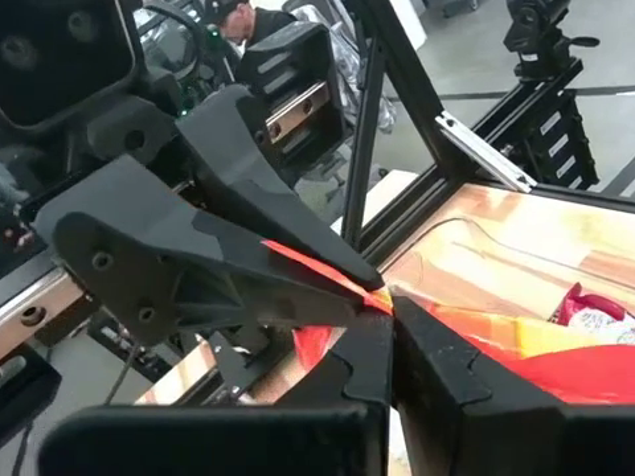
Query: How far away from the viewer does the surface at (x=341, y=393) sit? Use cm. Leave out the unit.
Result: 6.0
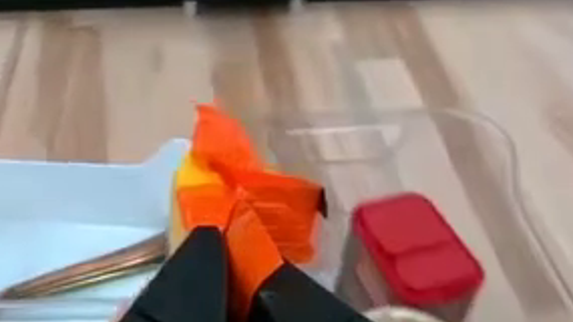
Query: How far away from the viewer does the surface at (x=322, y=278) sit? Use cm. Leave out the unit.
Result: 43.9
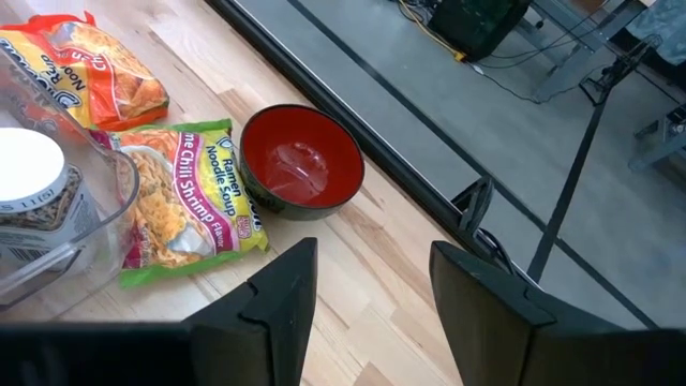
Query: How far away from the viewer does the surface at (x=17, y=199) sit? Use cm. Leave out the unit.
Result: 16.9
